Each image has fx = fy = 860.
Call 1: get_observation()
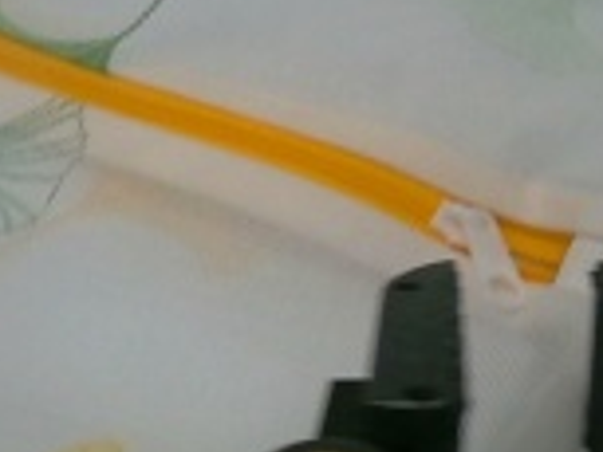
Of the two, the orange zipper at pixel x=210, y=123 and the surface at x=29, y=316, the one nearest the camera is the surface at x=29, y=316.
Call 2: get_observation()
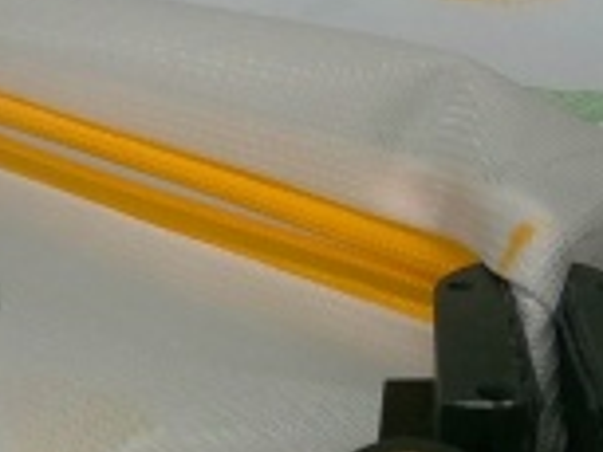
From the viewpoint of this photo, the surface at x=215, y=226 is 7 inches away.
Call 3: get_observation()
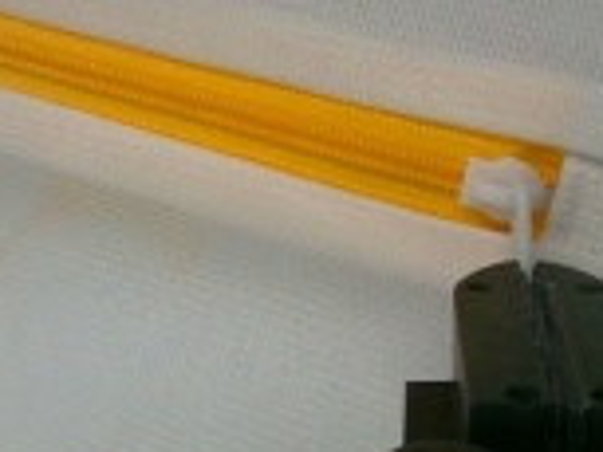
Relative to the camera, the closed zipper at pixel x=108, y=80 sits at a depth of 6 inches.
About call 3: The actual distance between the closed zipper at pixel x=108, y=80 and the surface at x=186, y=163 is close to 1 inch.
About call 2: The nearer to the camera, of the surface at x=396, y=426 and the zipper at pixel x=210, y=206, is the surface at x=396, y=426.
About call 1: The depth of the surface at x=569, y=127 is 6 inches.
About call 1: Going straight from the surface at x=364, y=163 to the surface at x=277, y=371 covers 2 inches.
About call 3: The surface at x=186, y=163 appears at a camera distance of 6 inches.
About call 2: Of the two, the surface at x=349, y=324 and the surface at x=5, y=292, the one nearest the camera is the surface at x=349, y=324.
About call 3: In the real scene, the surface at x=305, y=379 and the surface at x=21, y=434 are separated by 2 inches, point to point.
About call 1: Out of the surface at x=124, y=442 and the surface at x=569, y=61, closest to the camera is the surface at x=124, y=442.
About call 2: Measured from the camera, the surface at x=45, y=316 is 7 inches away.
